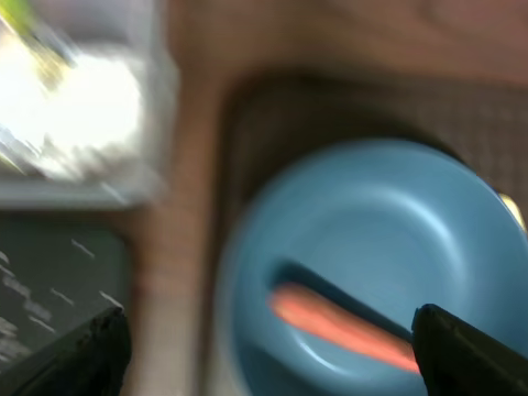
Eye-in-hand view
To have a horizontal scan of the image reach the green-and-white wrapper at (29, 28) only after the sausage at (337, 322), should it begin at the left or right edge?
Right
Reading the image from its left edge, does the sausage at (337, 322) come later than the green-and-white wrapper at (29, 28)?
Yes
